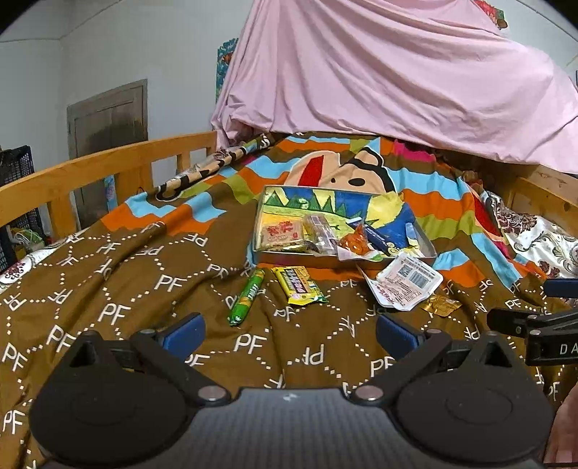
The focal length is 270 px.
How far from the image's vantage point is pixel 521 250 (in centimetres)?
47.3

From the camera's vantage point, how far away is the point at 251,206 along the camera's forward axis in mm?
538

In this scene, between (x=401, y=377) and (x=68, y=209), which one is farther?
(x=68, y=209)

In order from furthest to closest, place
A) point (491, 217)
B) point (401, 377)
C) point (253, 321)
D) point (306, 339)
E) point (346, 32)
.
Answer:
1. point (346, 32)
2. point (491, 217)
3. point (253, 321)
4. point (306, 339)
5. point (401, 377)

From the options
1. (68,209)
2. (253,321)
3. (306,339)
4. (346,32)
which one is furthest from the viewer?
(346,32)

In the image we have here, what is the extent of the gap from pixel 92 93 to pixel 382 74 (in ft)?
5.880

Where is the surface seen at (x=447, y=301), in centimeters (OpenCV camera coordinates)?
(24.1, 7.8, 36.0)

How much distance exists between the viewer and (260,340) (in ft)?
0.956

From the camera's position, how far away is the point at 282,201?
626 mm

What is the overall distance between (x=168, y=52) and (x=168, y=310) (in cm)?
148.3

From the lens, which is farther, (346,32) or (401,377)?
(346,32)

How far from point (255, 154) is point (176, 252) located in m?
0.599

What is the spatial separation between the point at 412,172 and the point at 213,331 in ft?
2.212

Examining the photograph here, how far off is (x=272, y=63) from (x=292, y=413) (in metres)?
1.151

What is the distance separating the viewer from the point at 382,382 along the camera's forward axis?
6.4 centimetres

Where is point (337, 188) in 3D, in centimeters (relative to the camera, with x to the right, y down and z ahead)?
(12.0, -15.9, 67.0)

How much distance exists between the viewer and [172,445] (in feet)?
0.128

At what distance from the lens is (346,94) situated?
2.729 feet

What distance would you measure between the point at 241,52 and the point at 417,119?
0.720m

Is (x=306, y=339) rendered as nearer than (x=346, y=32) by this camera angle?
Yes

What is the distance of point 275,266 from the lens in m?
0.451

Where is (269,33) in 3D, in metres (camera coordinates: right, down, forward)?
(-0.091, -0.907, 0.843)

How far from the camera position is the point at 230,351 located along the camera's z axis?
27.4 cm
